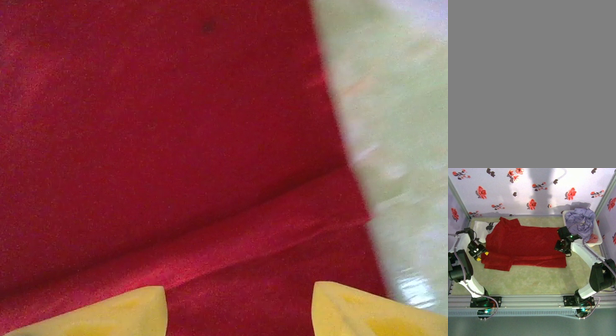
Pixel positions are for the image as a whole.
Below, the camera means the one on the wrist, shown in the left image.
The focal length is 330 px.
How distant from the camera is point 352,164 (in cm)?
18.4

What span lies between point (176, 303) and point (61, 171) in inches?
4.45

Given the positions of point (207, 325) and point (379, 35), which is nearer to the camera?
point (379, 35)

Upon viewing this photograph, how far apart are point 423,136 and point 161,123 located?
15.1 cm

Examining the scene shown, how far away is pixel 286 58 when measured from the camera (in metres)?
0.184

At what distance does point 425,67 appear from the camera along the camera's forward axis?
172 millimetres

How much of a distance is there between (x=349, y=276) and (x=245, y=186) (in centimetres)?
8.1

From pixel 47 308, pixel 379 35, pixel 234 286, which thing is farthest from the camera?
pixel 47 308

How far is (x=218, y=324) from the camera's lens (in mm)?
203

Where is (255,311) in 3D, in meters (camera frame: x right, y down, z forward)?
(0.019, 0.088, 0.198)

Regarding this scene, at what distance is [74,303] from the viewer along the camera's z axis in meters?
0.218

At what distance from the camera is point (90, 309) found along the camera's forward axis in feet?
0.251

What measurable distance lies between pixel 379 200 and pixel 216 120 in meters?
0.105

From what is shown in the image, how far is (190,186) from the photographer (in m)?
0.201

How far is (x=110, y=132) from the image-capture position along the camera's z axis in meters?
0.208

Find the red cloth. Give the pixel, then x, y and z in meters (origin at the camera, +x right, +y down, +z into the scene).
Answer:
(148, 121), at (-0.046, -0.029, 0.203)

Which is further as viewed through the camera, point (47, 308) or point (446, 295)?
point (47, 308)

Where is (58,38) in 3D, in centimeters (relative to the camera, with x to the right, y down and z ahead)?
(-10.5, -8.2, 20.8)
